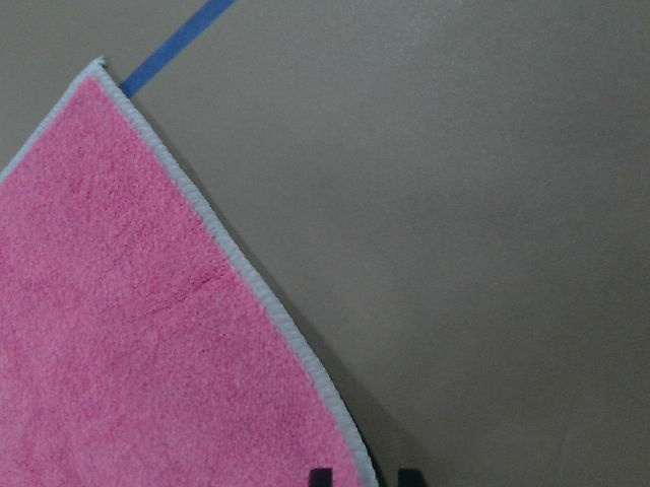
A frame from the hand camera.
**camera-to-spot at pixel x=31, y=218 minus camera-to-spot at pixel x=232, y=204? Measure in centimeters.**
Around 3.9 cm

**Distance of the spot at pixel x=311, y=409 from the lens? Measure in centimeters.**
Around 17.3 cm

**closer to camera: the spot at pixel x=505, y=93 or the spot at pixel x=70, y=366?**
The spot at pixel x=505, y=93

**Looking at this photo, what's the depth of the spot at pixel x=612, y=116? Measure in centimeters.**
Around 14.9 cm

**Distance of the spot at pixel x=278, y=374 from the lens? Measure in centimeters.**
Around 17.9 cm

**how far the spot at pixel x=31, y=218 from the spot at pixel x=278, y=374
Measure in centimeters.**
Around 15.5 cm

